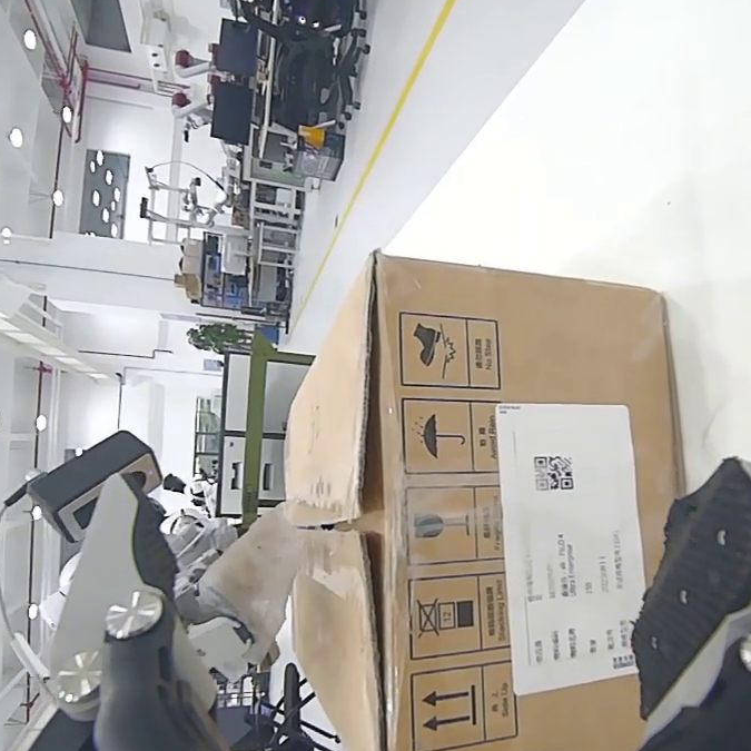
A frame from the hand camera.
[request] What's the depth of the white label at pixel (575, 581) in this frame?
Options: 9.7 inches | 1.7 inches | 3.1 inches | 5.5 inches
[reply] 9.7 inches
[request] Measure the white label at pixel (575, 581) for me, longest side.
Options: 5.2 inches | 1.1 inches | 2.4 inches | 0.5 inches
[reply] 5.2 inches
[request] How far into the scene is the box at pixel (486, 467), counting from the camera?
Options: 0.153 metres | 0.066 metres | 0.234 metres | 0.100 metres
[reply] 0.234 metres
